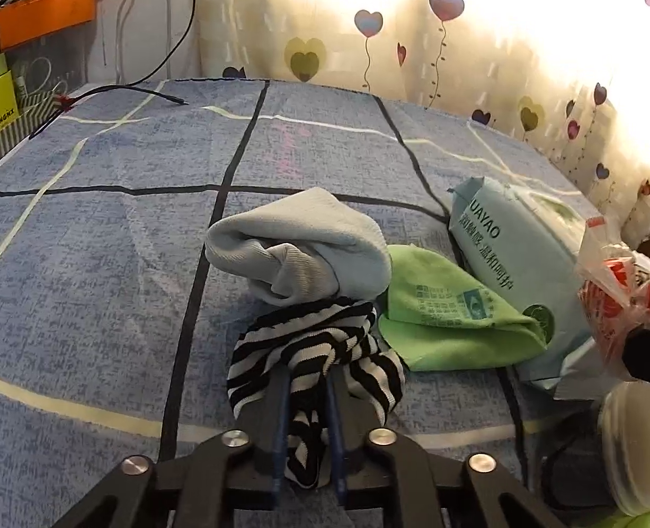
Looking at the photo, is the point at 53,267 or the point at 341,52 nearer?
the point at 53,267

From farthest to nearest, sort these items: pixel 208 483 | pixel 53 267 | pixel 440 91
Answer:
pixel 440 91, pixel 53 267, pixel 208 483

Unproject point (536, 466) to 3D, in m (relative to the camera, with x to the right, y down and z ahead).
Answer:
(0.112, 0.099, 0.116)

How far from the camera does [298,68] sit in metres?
0.44

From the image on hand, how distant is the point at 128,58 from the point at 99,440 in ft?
2.15

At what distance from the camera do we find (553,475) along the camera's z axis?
10.5cm

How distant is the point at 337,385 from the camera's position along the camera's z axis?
100 millimetres

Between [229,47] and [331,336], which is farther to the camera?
[229,47]

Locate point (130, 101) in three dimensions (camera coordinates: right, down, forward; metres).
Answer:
(-0.248, -0.220, 0.332)

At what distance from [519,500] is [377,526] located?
0.07m

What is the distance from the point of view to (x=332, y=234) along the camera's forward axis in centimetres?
12.9

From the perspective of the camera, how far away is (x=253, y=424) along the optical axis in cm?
8.1

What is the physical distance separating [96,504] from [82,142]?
0.33 m

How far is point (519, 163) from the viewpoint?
41.4 centimetres

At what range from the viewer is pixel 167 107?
31.9cm

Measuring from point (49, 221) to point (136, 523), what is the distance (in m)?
0.22

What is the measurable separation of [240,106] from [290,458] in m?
0.36

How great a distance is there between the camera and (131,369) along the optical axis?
4.66 inches

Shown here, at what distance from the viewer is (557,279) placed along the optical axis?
0.14 meters

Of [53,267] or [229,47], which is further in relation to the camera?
[229,47]

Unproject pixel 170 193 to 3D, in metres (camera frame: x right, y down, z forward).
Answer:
(-0.105, -0.051, 0.204)

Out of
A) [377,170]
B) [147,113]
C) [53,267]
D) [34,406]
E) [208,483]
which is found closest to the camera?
[208,483]

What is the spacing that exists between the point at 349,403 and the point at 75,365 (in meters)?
0.12
